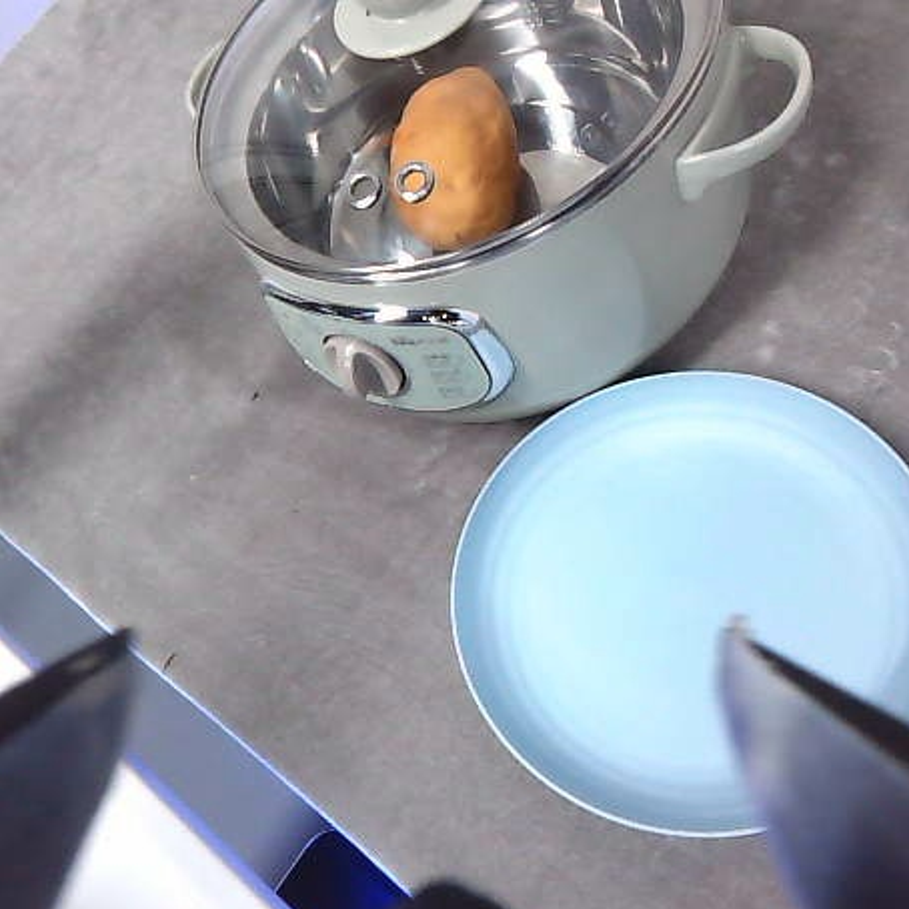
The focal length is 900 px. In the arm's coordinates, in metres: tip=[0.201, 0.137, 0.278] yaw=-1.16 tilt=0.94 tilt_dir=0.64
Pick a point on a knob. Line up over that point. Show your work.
Knob: at (367, 371)
Going straight down, the gripper lands at: (625, 878)
Gap right in the image ≈ -0.084 m
Gap up in the image ≈ 0.198 m
Image right, in the arm's axes = (cos(yaw), sin(yaw)) = (cos(-1.16), sin(-1.16)) = (0.399, -0.917)
Image up, in the arm's axes = (-sin(yaw), cos(yaw)) = (0.917, 0.399)
Move = gap right * image right + gap up * image up = -0.084 * (0.399, -0.917) + 0.198 * (0.917, 0.399) = (0.148, 0.156) m
Target = tip + move = (0.201, 0.137) + (0.148, 0.156) = (0.349, 0.293) m
Length of the move = sqrt(0.148^2 + 0.156^2) = 0.215 m
Already lined up (within 0.02 m)? 0.215 >= 0.02, so no
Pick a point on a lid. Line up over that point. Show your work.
Lid: at (595, 79)
Going straight down, the gripper lands at: (625, 878)
Gap right in the image ≈ 0.031 m (measured parallel to the ground, though from here the point appears left of the landing spot)
Gap up in the image ≈ 0.371 m
Image right, in the arm's axes = (cos(yaw), sin(yaw)) = (cos(-1.16), sin(-1.16)) = (0.399, -0.917)
Image up, in the arm's axes = (-sin(yaw), cos(yaw)) = (0.917, 0.399)
Move = gap right * image right + gap up * image up = 0.031 * (0.399, -0.917) + 0.371 * (0.917, 0.399) = (0.353, 0.120) m
Target = tip + move = (0.201, 0.137) + (0.353, 0.120) = (0.554, 0.257) m
Length of the move = sqrt(0.353^2 + 0.120^2) = 0.373 m
Already lined up (within 0.02 m)? 0.373 >= 0.02, so no
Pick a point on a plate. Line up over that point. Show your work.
Plate: at (683, 501)
Going straight down, the gripper lands at: (625, 878)
Gap right in the image ≈ 0.044 m
Gap up in the image ≈ 0.154 m
Image right, in the arm's axes = (cos(yaw), sin(yaw)) = (cos(-1.16), sin(-1.16)) = (0.399, -0.917)
Image up, in the arm's axes = (-sin(yaw), cos(yaw)) = (0.917, 0.399)
Move = gap right * image right + gap up * image up = 0.044 * (0.399, -0.917) + 0.154 * (0.917, 0.399) = (0.159, 0.021) m
Target = tip + move = (0.201, 0.137) + (0.159, 0.021) = (0.360, 0.158) m
Length of the move = sqrt(0.159^2 + 0.021^2) = 0.160 m
Already lined up (within 0.02 m)? 0.160 >= 0.02, so no
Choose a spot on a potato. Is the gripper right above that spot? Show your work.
Potato: at (457, 129)
Going straight down, the gripper lands at: (625, 878)
Gap right in the image ≈ -0.033 m
Gap up in the image ≈ 0.305 m
Image right, in the arm's axes = (cos(yaw), sin(yaw)) = (cos(-1.16), sin(-1.16)) = (0.399, -0.917)
Image up, in the arm's axes = (-sin(yaw), cos(yaw)) = (0.917, 0.399)
Move = gap right * image right + gap up * image up = -0.033 * (0.399, -0.917) + 0.305 * (0.917, 0.399) = (0.267, 0.152) m
Target = tip + move = (0.201, 0.137) + (0.267, 0.152) = (0.468, 0.289) m
Length of the move = sqrt(0.267^2 + 0.152^2) = 0.307 m
Lined up (within 0.02 m)? 0.307 >= 0.02, so no
